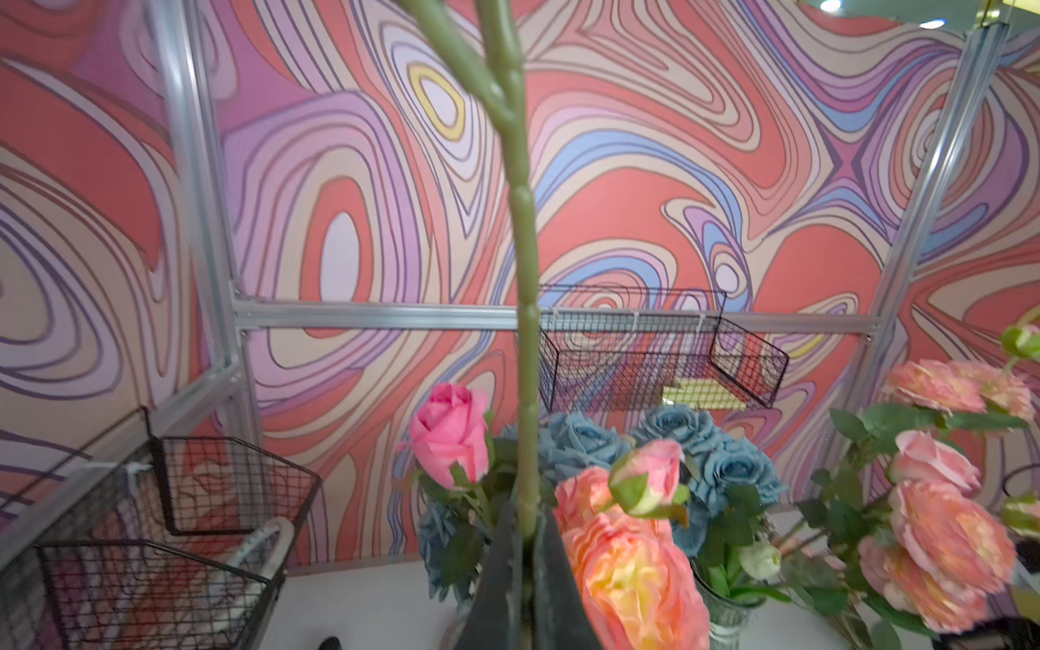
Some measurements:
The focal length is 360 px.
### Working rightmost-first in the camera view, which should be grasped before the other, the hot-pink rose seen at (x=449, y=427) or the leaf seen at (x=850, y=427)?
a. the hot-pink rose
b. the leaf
b.

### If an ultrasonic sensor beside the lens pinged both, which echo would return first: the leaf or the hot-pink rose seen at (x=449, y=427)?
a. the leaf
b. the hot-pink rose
b.

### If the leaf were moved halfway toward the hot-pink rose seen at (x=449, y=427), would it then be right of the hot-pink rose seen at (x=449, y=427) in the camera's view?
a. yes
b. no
a.

